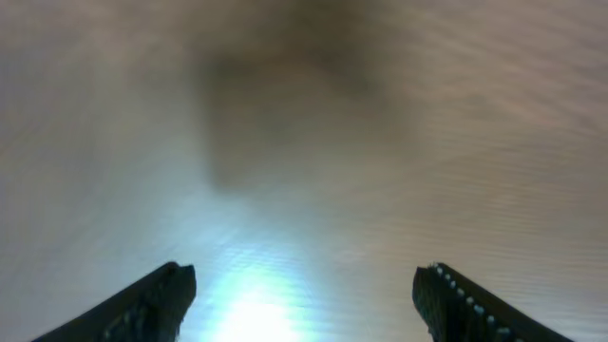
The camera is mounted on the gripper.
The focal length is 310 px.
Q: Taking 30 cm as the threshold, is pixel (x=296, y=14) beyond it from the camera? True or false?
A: false
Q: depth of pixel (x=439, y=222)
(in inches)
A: ~8.1 in
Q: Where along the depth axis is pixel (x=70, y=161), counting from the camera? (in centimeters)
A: ~16.3 cm
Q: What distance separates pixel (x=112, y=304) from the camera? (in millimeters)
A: ~66 mm
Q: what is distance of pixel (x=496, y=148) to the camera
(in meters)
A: ~0.207 m
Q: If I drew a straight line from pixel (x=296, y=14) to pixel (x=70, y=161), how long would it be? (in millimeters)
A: ~147 mm
